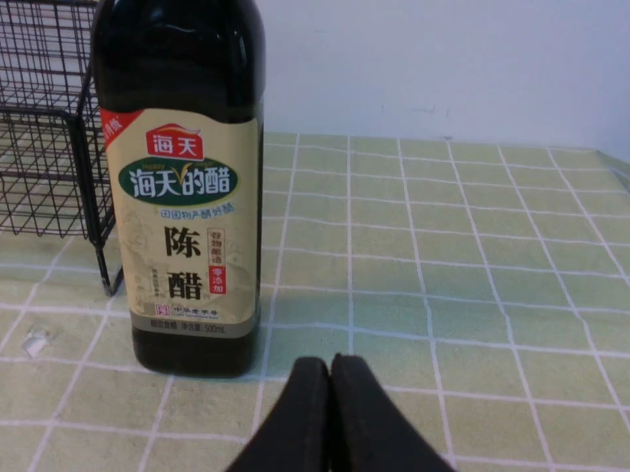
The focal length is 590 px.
- Euclidean distance the vinegar bottle near (183, 230) to pixel (167, 261) (inches): 0.8
- pixel (592, 185) to pixel (268, 35) dist (inches): 12.3
- estimated depth of the vinegar bottle near (183, 230) (inches): 10.0
- pixel (167, 261) observed depth (inches): 10.4
- pixel (315, 306) range from camera (inches): 14.5
- camera range to pixel (616, 73) (inches): 21.1
